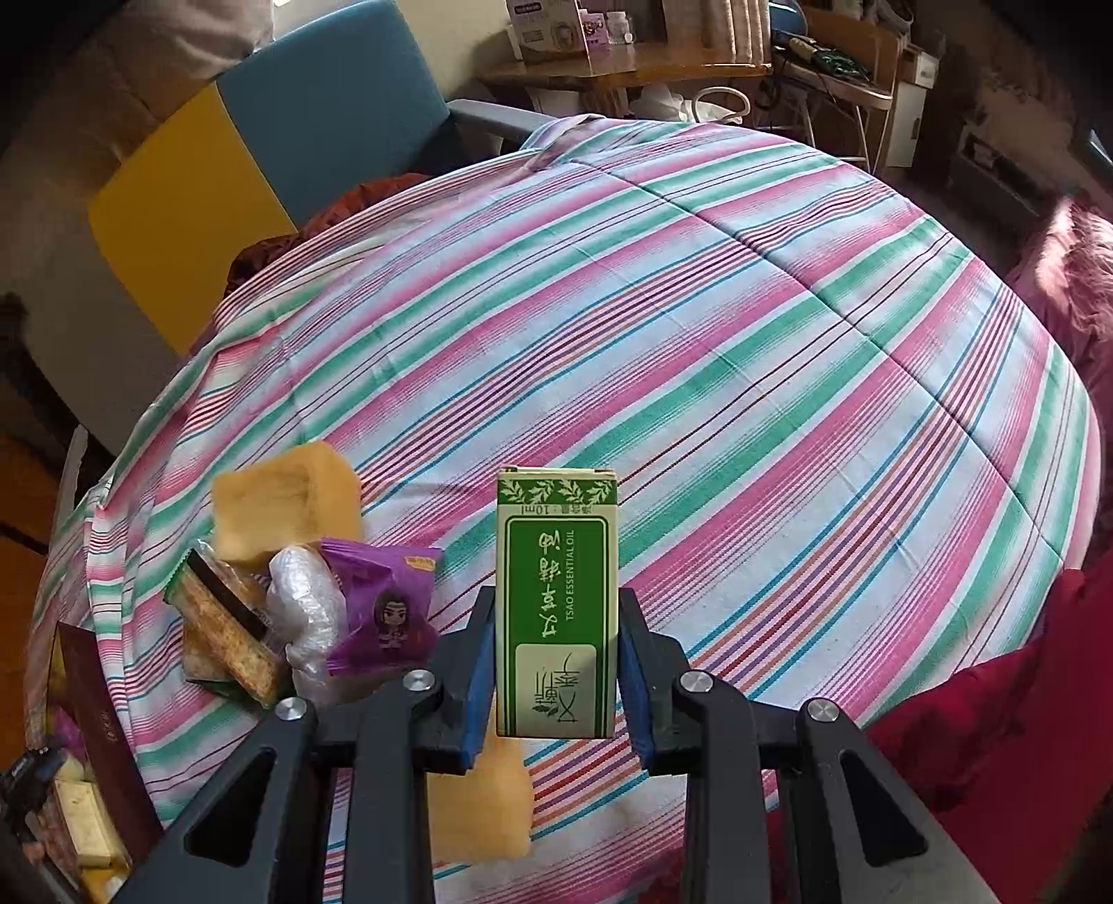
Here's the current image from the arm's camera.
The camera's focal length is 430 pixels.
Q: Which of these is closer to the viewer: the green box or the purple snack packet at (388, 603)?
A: the green box
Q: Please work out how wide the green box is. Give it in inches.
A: approximately 1 inch
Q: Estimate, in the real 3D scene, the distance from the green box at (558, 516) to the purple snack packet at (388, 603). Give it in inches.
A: approximately 4 inches
